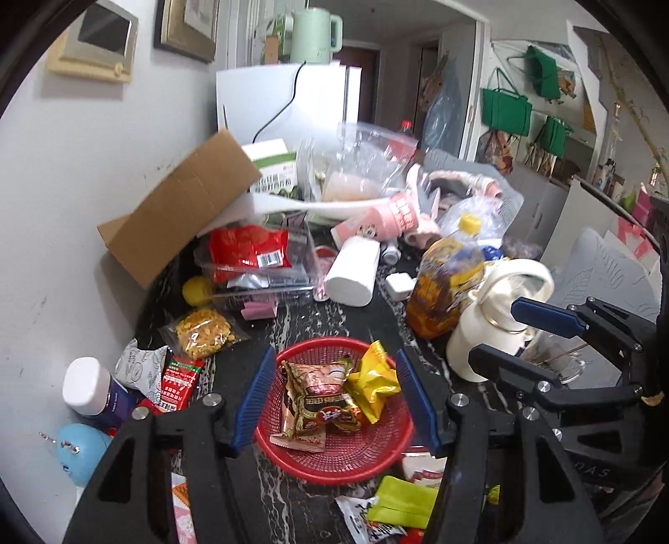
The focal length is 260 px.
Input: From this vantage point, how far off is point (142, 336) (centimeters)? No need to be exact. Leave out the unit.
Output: 35
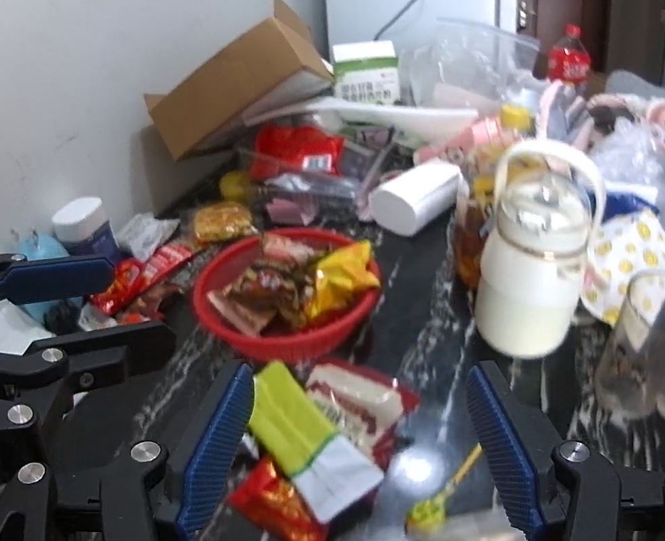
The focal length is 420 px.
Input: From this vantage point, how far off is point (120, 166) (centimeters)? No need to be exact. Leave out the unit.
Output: 58
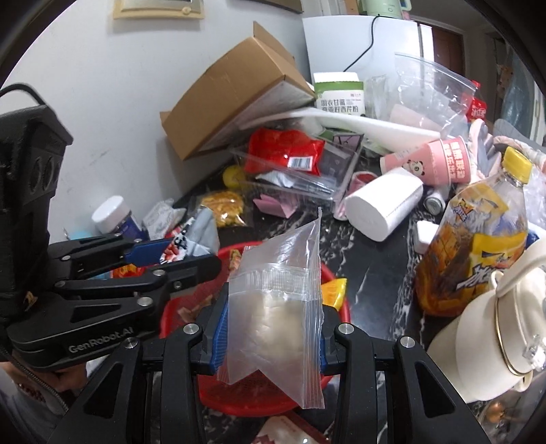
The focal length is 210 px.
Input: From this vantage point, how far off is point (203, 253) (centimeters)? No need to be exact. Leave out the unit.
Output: 14
